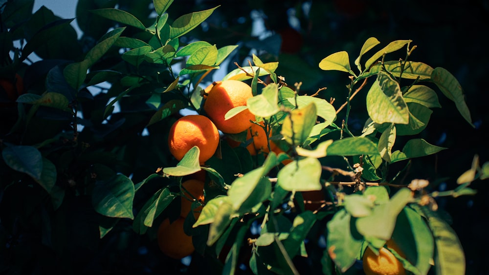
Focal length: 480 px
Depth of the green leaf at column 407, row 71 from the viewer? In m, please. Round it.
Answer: It's roughly 0.61 meters from the lens.
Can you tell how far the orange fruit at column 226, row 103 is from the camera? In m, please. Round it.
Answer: 0.65 meters or so.
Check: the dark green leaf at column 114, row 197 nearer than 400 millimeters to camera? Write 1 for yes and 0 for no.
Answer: 0
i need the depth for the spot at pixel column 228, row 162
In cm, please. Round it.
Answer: Maybe 69 centimeters.
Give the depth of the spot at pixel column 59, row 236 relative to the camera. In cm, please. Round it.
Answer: The spot at pixel column 59, row 236 sits about 68 centimeters away.
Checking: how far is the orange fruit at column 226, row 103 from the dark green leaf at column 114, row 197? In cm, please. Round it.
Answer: Somewhere around 19 centimeters.
